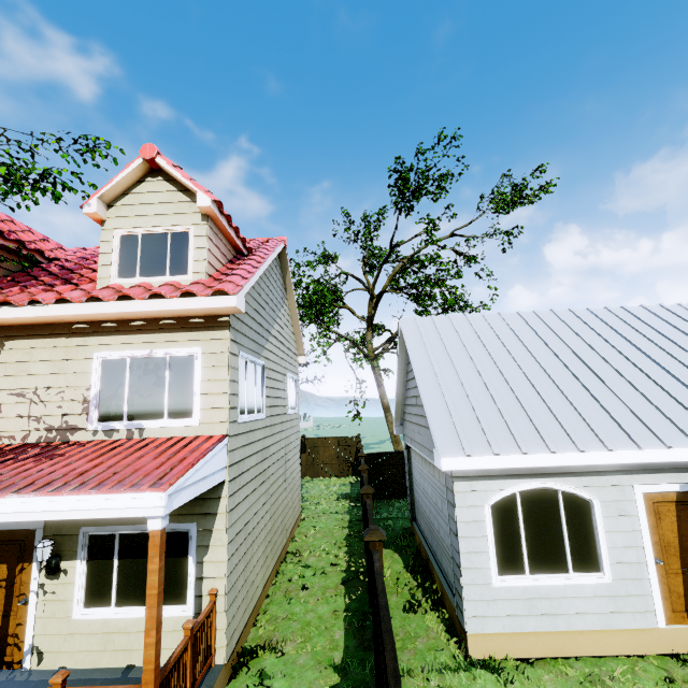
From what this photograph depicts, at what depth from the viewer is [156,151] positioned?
666 cm

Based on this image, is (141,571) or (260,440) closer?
(141,571)

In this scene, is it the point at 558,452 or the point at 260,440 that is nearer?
the point at 558,452

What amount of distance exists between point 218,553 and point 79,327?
4821 millimetres

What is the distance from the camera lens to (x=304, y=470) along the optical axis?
20797mm

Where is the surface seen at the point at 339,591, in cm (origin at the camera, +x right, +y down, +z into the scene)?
(-11, 581, 806)

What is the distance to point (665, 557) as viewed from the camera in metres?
5.94

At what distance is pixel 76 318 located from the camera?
626cm

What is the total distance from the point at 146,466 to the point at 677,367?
10.3 metres

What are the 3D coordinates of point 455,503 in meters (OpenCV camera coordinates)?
(1.98, 2.84, 6.11)

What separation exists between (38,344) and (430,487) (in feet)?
29.3

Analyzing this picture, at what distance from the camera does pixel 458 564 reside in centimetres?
600

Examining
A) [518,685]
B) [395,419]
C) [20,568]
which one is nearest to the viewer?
[518,685]

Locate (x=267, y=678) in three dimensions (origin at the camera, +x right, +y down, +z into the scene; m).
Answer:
(-1.25, 5.43, 5.58)

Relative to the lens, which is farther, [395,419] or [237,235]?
[395,419]

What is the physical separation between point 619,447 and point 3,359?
1106 centimetres

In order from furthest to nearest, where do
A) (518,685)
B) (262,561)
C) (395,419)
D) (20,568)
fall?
(395,419)
(262,561)
(20,568)
(518,685)

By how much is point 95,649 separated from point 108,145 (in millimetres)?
9209

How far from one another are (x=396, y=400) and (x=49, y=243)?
437 inches

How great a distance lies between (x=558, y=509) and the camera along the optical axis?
20.0 feet

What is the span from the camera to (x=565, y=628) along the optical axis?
573 centimetres

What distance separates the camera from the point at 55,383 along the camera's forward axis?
628cm

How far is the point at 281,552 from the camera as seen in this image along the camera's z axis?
9.71m
